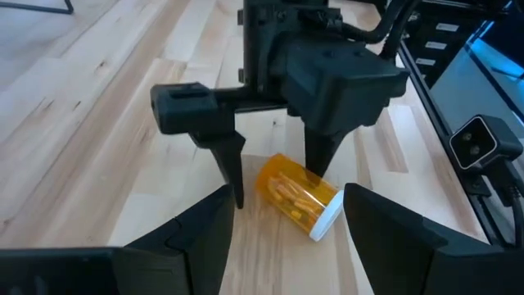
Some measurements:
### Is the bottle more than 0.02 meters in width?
yes

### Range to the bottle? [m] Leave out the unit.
0.214

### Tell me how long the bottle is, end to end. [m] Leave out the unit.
0.072

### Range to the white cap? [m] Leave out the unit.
0.202

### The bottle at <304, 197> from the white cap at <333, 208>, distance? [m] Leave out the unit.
0.024

